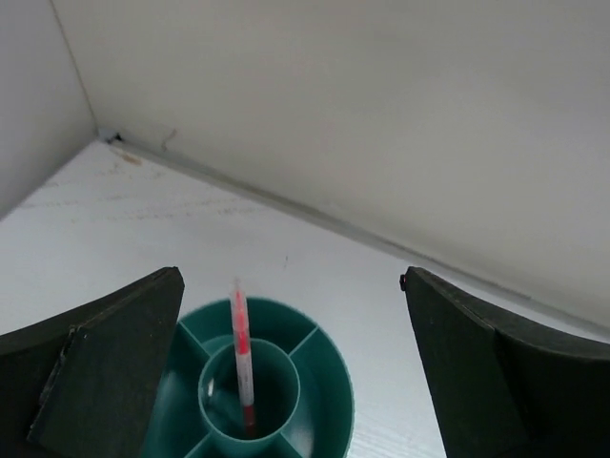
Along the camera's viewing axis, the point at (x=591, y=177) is 347 mm out.
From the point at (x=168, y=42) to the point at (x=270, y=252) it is 249 mm.
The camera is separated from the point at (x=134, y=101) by 465 mm.
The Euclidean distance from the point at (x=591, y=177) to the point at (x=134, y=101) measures 511 mm.
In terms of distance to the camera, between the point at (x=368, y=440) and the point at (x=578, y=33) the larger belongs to the point at (x=368, y=440).
